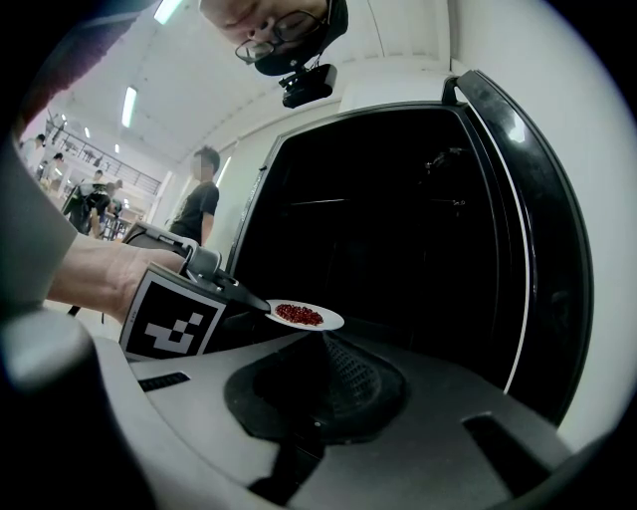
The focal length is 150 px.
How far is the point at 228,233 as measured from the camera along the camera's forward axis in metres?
1.425

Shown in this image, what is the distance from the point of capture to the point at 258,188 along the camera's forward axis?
25.2cm

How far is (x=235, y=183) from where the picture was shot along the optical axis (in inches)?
64.31

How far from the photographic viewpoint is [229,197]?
161.2 cm

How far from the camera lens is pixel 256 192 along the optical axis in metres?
0.251

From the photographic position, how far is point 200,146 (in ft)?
7.521

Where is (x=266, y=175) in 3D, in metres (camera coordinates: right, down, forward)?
(-0.102, -0.144, 0.253)

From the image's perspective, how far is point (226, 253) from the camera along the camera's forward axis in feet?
4.454

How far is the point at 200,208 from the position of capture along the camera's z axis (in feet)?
3.036

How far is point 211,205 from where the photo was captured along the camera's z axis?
0.975 meters
